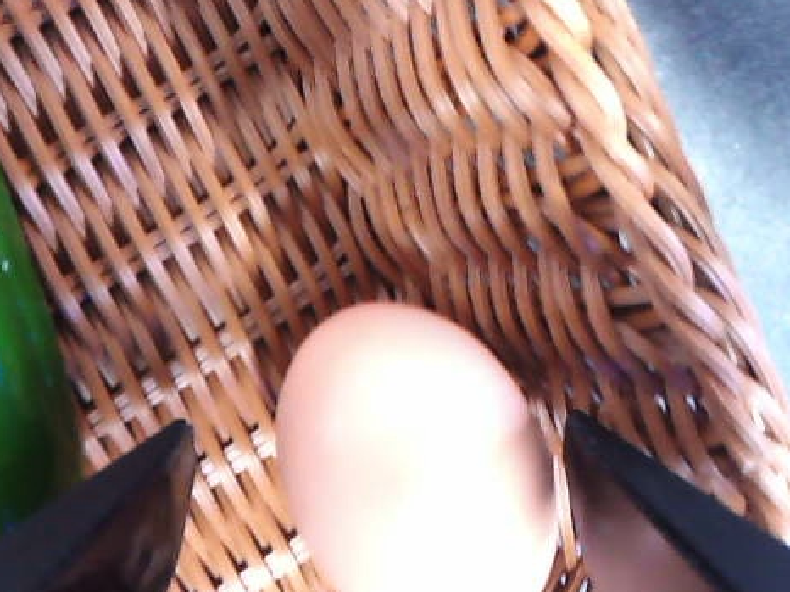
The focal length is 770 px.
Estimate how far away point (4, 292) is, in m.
0.11
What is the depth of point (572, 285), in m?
0.12
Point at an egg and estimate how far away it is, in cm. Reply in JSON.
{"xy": [416, 479], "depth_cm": 11.9}
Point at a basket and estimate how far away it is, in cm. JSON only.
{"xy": [295, 82], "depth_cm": 14.3}
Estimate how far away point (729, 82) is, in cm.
17.4
